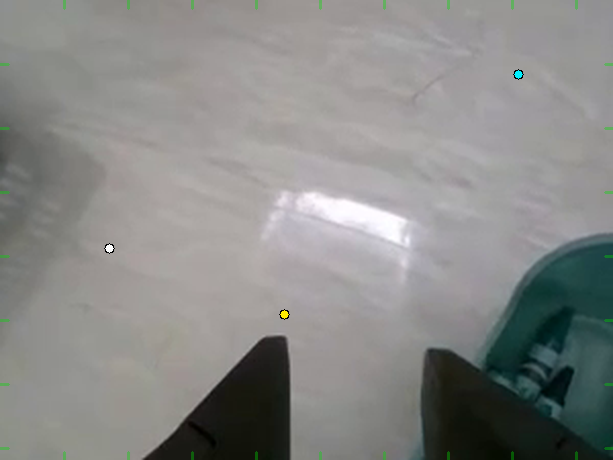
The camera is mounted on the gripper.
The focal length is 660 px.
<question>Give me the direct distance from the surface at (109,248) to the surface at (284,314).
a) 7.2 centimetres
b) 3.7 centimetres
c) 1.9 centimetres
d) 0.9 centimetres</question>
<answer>a) 7.2 centimetres</answer>
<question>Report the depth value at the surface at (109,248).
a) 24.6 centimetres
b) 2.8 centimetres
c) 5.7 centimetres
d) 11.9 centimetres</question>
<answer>a) 24.6 centimetres</answer>
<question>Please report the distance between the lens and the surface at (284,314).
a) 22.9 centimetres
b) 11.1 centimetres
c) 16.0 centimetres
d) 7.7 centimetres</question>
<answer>a) 22.9 centimetres</answer>
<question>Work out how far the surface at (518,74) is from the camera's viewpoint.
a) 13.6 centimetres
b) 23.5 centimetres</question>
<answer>b) 23.5 centimetres</answer>
